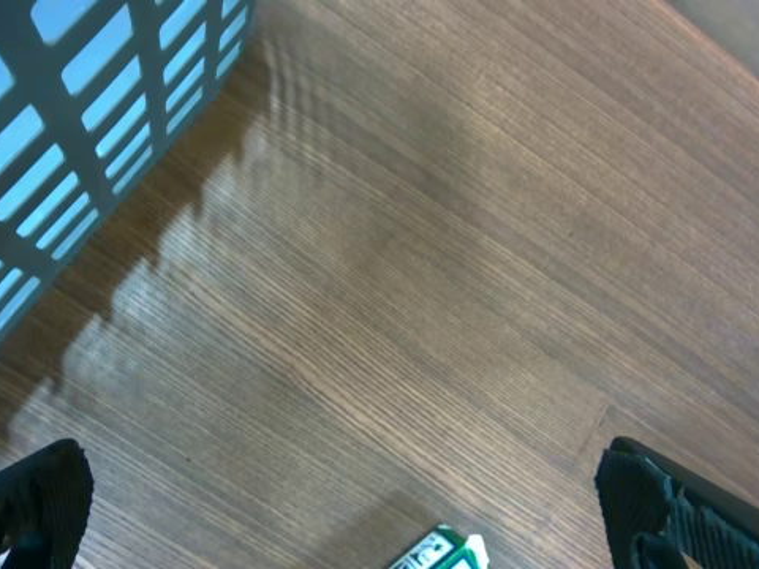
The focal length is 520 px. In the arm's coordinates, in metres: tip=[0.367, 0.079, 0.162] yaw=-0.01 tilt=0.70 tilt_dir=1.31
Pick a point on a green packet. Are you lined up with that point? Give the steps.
Green packet: at (449, 544)
Where the gripper would land if it went straight down: (277, 424)
Gap right in the image ≈ 0.083 m
Gap up in the image ≈ -0.055 m
Image right, in the arm's axes = (cos(yaw), sin(yaw)) = (cos(-0.01), sin(-0.01)) = (1.000, -0.010)
Image up, in the arm's axes = (-sin(yaw), cos(yaw)) = (0.010, 1.000)
Move = gap right × image right + gap up × image up = 0.083 × (1.000, -0.010) + (-0.055) × (0.010, 1.000) = (0.082, -0.056) m
Goal = tip + move = (0.367, 0.079) + (0.082, -0.056) = (0.449, 0.023) m
Distance to move = √(0.082² + (-0.056)²) = 0.099 m
Lined up (within 0.02 m)? 0.099 ≥ 0.02, so no
